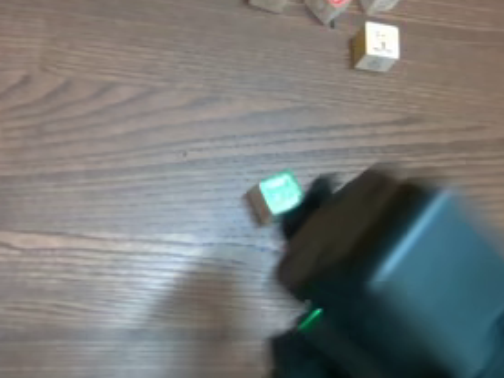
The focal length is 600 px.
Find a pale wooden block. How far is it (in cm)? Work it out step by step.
Position in the image: (377, 39)
Endpoints: (376, 22), (376, 70)
Size in the image = 70 − 22 = 48 px
Actual size ≈ 3.9 cm
Distance = focal length × actual size ÷ size in the image = 600 × 3.9 ÷ 48 = 48.8 cm
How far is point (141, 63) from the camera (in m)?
0.474
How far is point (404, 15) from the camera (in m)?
0.555
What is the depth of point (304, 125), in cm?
50.8
